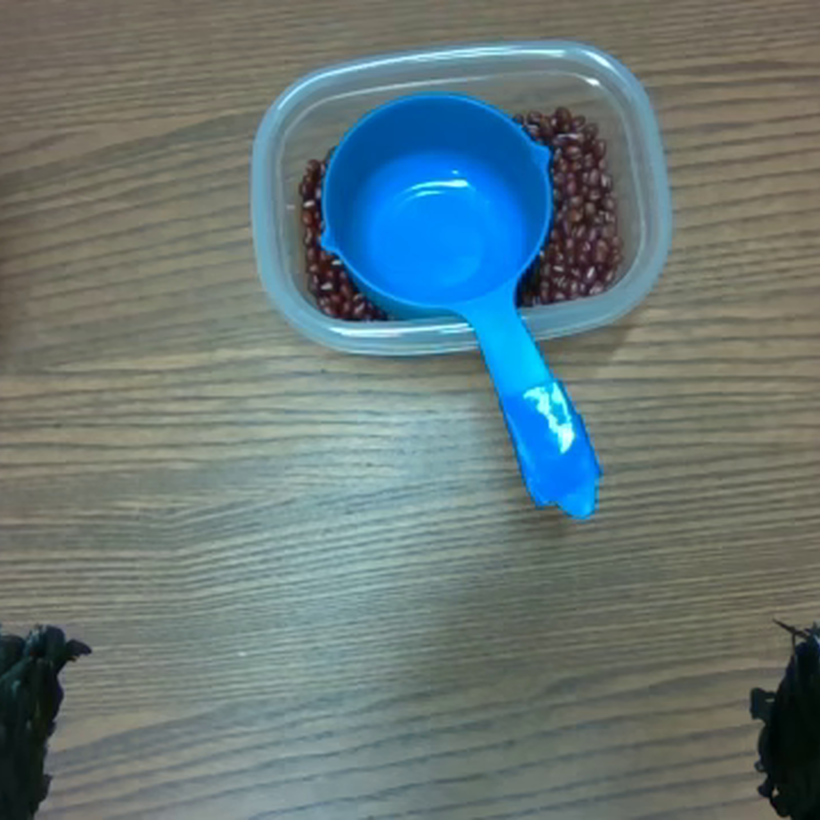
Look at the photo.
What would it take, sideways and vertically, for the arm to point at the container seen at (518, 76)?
right: 0.037 m; up: 0.069 m

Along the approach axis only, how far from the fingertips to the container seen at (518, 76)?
0.257 m

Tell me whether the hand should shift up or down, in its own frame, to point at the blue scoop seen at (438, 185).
up

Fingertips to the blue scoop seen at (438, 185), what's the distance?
0.267 m

